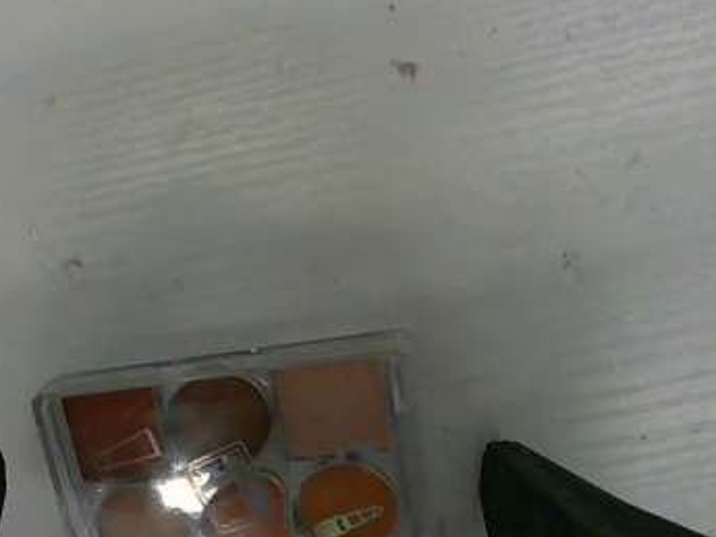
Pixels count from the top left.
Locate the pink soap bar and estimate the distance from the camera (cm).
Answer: Not in frame
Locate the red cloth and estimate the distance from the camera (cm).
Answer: Not in the image
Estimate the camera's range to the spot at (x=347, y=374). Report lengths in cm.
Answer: 14.3
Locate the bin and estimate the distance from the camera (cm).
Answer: Not in frame
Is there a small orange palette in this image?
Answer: Yes
